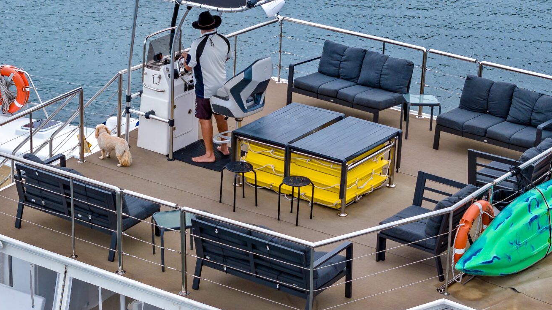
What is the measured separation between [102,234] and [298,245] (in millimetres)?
2890

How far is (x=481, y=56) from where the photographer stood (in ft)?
103

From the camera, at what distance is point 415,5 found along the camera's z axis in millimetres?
34846

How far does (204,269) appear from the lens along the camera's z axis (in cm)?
1147

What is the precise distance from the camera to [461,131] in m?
15.1

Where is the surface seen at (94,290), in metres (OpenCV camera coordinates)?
(-2.27, 1.70, 11.81)

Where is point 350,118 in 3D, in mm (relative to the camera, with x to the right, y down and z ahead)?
(1127, -558, 14362)

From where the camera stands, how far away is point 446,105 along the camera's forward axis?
28.1 metres

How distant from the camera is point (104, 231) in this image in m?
11.6

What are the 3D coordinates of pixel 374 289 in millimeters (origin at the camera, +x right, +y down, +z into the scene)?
(1120, 1543, 10961)

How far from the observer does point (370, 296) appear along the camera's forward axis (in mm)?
10819

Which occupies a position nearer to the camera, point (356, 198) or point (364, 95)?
point (356, 198)

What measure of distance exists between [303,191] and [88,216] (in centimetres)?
309

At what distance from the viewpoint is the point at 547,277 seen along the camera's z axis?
37.2 feet

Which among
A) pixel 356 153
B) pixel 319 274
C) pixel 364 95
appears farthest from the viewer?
pixel 364 95

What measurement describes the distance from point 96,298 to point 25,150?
1125cm

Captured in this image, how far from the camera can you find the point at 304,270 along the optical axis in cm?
1008

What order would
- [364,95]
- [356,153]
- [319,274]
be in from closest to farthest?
1. [319,274]
2. [356,153]
3. [364,95]

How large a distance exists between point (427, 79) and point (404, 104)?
1515 cm

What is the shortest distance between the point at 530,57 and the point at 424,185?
20.3m

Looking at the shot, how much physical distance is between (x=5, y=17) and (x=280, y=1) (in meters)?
23.1

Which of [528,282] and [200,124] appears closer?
[528,282]

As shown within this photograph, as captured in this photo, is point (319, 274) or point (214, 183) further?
point (214, 183)
